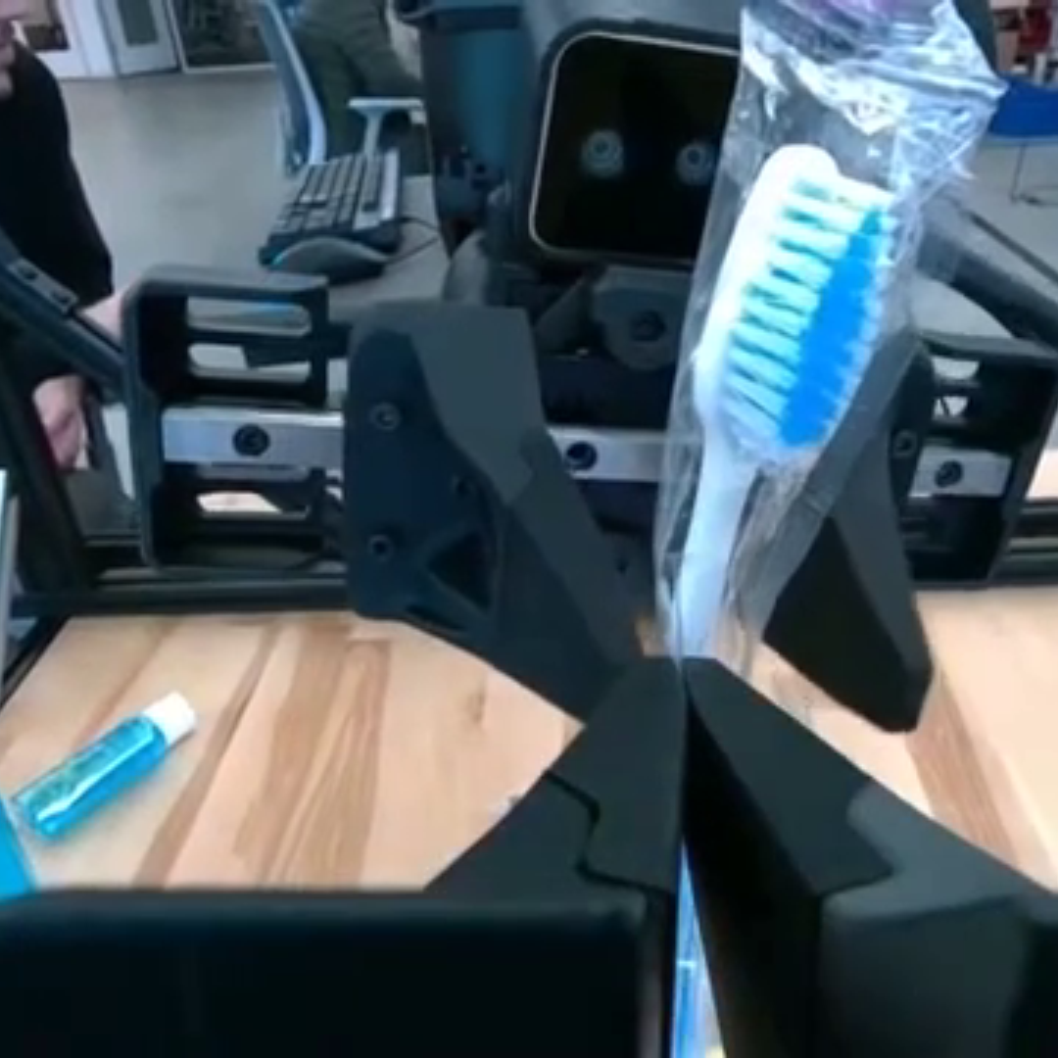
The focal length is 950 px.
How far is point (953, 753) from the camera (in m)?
0.474
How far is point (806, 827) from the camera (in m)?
0.067
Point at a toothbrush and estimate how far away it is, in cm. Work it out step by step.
Location: (794, 321)
Endpoints: (691, 382), (834, 429)
Apparent size = √((834 - 691)² + (429 - 382)²) = 151 px
Real size ≈ 1.7 cm
Distance = focal length × real size / apparent size = 950 × 1.7 / 151 = 10.7 cm
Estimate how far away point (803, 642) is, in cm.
15.6
